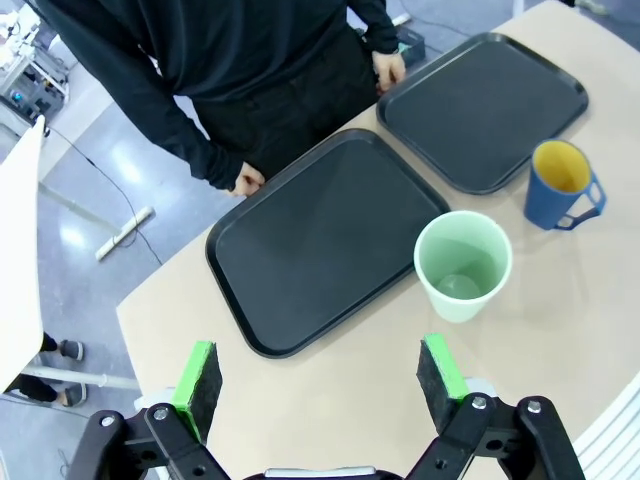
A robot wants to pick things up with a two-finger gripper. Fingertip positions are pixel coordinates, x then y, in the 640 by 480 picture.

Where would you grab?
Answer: [[474, 292], [478, 315]]

